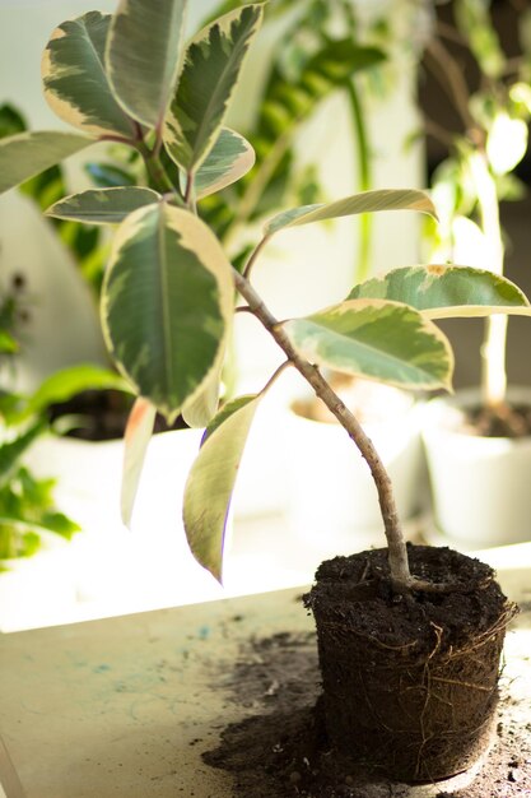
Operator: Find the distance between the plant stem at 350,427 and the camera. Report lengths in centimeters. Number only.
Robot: 104.0
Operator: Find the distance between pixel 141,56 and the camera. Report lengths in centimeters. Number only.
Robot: 94.5
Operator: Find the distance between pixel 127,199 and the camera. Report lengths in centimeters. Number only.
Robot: 103.1
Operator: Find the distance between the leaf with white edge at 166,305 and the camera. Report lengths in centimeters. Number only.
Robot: 89.1
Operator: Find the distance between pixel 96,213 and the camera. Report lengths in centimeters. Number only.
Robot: 103.0
